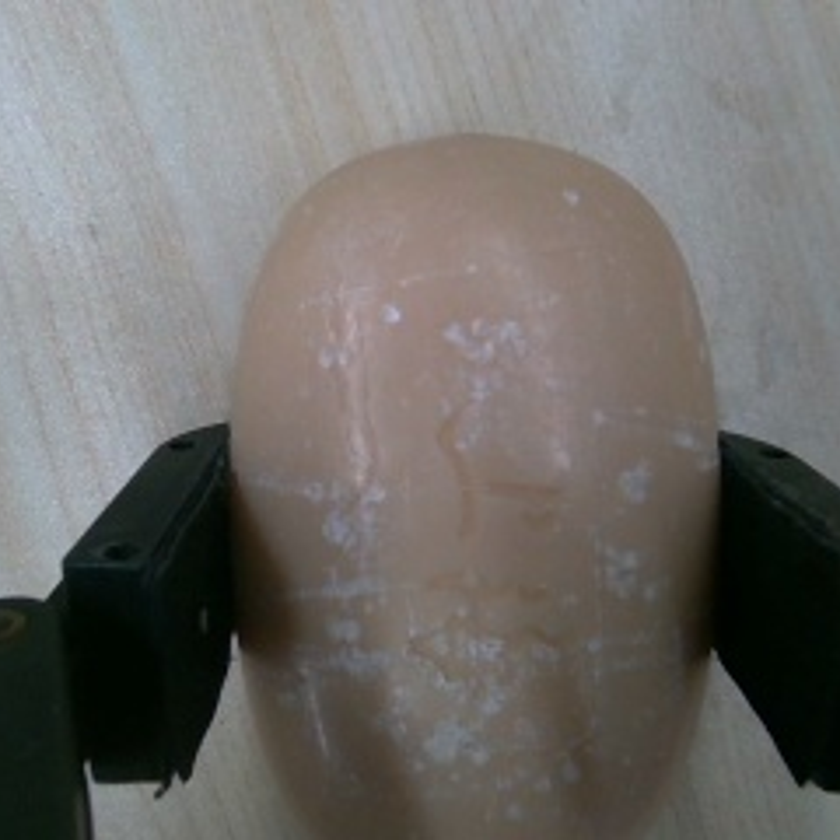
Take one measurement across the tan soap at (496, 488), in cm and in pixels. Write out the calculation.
Actual span ≈ 5.0 cm
Opposite edges: (236, 488), (715, 488)
Span in the image = 715 − 236 = 479 px
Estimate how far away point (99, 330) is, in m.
0.10
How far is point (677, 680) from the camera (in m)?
0.08
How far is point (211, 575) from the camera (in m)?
0.08
